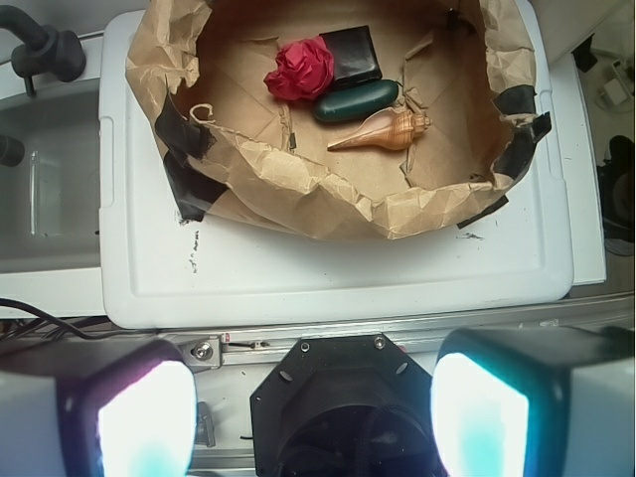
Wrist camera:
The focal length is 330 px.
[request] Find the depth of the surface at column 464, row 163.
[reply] 27.6 cm
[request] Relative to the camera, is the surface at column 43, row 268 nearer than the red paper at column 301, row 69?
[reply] nope
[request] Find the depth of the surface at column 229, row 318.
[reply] 27.6 cm
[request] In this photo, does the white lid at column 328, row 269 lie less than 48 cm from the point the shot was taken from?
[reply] yep
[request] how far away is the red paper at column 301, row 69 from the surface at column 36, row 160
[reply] 26.2 cm
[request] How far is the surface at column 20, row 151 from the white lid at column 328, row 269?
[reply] 31.6 cm
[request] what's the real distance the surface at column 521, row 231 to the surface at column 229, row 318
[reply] 26.1 cm
